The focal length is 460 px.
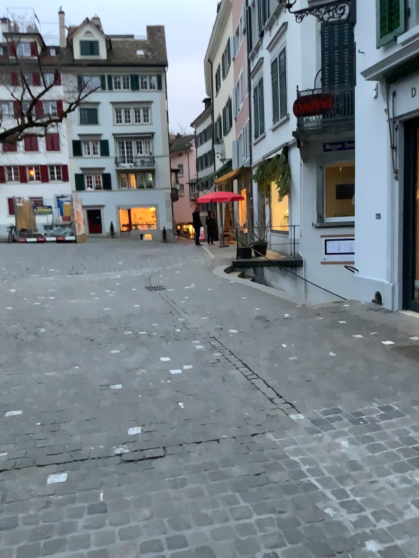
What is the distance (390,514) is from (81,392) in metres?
2.37

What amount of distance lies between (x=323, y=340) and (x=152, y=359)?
1.78m

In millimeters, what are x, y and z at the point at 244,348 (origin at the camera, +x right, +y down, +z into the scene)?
(362, 767, 4676)

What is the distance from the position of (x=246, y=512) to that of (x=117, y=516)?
1.89 feet

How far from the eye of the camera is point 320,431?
2.86 m

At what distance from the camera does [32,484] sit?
2.33 meters

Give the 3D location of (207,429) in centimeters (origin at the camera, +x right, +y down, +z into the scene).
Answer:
(-1, 99, 293)

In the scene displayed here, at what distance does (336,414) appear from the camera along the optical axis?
3.10m

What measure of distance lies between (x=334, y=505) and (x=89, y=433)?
152 cm

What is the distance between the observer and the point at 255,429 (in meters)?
2.92

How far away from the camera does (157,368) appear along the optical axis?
4.15m

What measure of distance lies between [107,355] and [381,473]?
287cm

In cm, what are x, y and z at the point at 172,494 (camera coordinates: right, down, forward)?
(-17, 107, 222)

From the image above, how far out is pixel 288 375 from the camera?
154 inches

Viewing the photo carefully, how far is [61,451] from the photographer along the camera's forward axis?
8.73 ft

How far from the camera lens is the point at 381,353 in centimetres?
427

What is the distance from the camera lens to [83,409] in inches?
128
